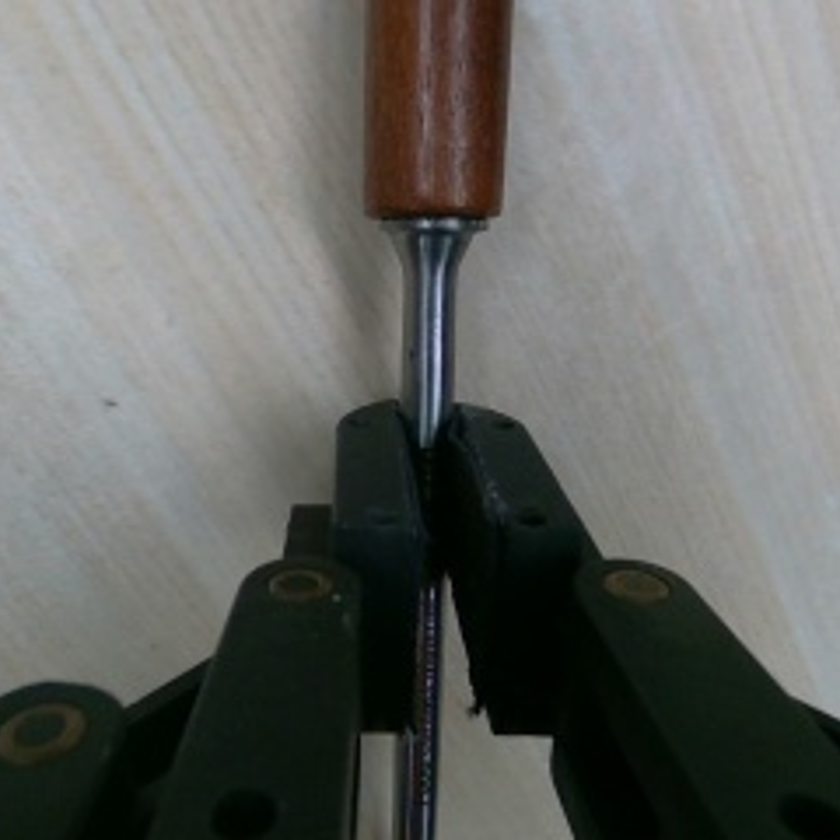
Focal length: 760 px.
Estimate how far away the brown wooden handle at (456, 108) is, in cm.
7.8
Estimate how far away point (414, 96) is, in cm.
7.6
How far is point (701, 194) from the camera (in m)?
0.115
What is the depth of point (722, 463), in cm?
12.7
